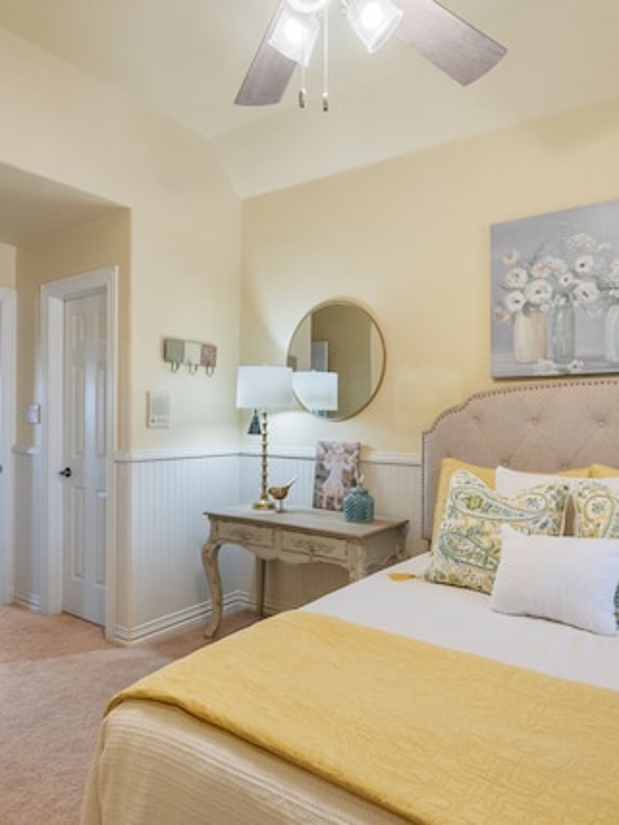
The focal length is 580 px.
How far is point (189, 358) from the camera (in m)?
3.385
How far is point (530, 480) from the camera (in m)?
2.242
